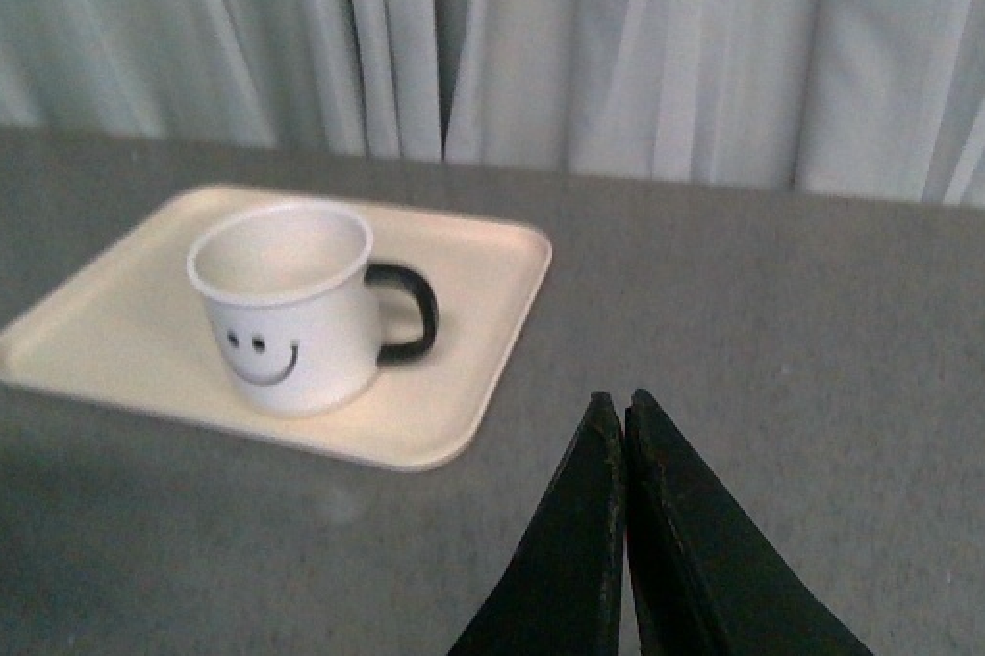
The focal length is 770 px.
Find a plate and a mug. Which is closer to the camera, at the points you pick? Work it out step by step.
Plate: pixel (466, 329), depth ≈ 49.0 cm
Mug: pixel (293, 308), depth ≈ 37.6 cm
Depths: 37.6 < 49.0
Answer: mug
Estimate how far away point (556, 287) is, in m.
0.53
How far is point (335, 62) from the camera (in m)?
0.65
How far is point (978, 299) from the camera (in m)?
0.52
